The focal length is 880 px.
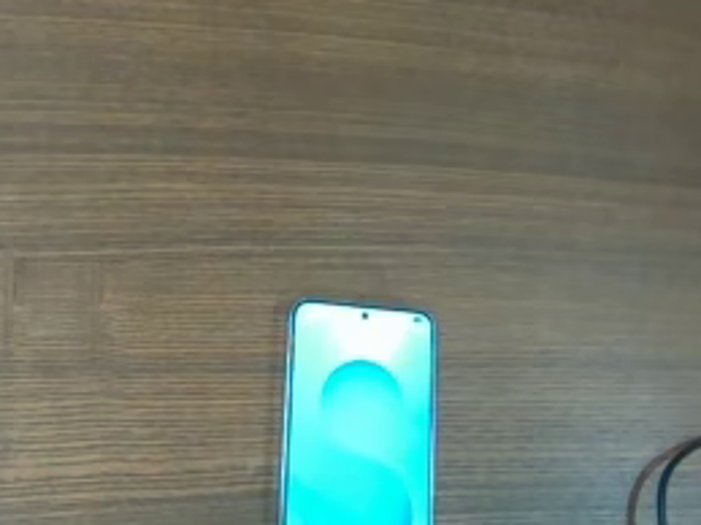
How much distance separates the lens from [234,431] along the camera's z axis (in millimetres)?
383

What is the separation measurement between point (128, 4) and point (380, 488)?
25.4 centimetres

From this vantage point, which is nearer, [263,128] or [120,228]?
[120,228]

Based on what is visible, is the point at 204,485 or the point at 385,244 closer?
the point at 204,485

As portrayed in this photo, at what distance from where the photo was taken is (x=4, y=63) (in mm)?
386

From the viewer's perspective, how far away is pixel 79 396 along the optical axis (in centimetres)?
36.3

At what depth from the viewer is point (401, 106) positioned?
451mm

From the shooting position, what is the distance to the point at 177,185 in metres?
0.401

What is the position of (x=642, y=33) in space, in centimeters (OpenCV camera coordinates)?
(16.3, -12.8, 51.6)

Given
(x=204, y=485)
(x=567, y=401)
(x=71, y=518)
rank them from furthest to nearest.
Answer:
(x=567, y=401) > (x=204, y=485) > (x=71, y=518)

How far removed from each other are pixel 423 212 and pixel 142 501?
19.4cm

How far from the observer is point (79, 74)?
0.397 m

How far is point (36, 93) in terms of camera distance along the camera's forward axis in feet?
1.272

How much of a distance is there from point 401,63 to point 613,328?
17.4cm

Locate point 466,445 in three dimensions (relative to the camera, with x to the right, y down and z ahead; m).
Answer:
(0.054, 0.087, 0.421)

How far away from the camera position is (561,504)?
16.96 inches

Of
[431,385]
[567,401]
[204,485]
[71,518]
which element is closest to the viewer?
[71,518]

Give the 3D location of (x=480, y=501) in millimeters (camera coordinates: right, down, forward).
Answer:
(60, 113, 416)

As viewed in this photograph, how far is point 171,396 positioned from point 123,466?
0.120 feet

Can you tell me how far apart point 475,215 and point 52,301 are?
0.211 m

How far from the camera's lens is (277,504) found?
15.04 inches

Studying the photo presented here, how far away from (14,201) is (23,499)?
0.418 ft

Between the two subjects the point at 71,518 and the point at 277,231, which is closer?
the point at 71,518
